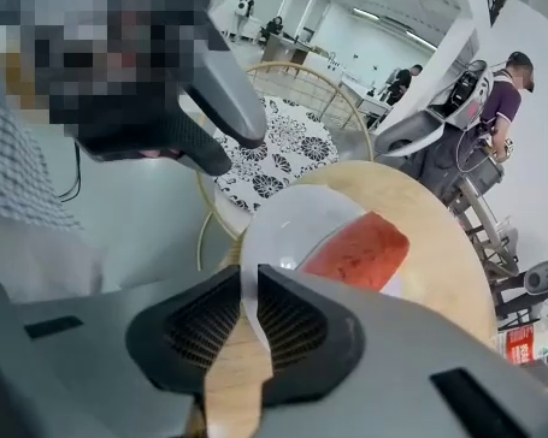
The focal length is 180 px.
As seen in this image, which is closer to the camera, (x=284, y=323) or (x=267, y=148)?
(x=284, y=323)

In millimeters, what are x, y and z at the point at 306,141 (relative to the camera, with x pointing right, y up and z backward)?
(99, 220, -494)

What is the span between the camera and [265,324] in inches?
4.31

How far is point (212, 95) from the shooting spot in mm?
72

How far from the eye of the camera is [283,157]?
18.36 inches

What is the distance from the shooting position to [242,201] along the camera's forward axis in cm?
39.1

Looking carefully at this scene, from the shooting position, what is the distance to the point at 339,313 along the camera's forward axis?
66 mm

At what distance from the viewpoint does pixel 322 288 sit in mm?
85

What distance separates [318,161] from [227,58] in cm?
47.8

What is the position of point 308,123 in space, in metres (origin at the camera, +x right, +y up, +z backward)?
(0.109, 0.274, -0.483)

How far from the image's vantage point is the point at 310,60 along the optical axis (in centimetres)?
307.5

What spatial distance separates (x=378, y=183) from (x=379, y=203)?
0.037 m

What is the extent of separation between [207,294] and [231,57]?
0.119m

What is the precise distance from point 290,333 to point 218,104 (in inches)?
4.72

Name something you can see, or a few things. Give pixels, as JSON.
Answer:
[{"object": "white round plate", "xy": [290, 219]}, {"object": "red watermelon wedge", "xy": [359, 253]}, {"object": "round wooden desk", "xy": [447, 264]}]

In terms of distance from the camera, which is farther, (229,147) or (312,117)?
(312,117)

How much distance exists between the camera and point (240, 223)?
0.394 meters

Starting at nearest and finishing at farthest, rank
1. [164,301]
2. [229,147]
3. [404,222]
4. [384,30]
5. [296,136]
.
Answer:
[164,301] < [404,222] < [229,147] < [296,136] < [384,30]
